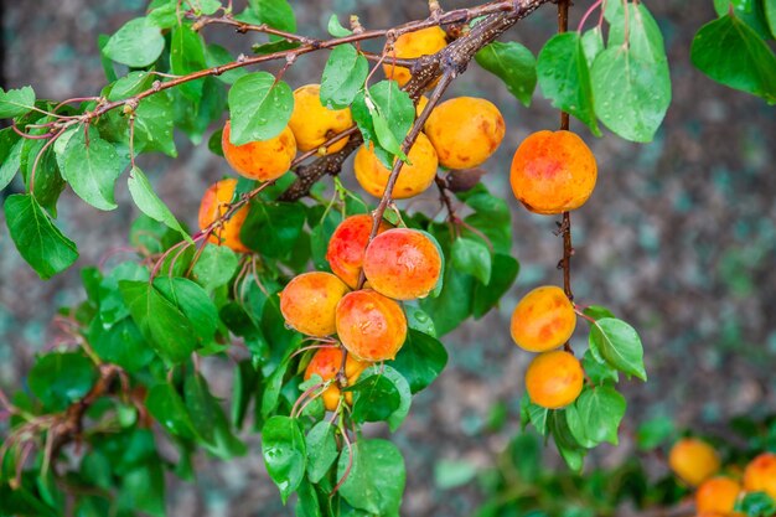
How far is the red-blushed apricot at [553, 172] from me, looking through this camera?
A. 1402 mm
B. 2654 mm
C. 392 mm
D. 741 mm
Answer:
D. 741 mm
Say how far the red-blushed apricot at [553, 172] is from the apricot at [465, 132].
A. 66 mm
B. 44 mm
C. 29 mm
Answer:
A. 66 mm
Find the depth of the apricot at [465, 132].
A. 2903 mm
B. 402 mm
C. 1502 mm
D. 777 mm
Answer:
D. 777 mm
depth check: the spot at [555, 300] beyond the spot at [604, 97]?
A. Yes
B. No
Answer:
A. Yes
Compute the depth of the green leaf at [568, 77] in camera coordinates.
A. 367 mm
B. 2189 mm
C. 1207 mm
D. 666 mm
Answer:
D. 666 mm
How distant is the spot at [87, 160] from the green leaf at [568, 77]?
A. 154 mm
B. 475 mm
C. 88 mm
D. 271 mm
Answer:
D. 271 mm
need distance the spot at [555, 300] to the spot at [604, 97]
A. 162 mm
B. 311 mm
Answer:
A. 162 mm
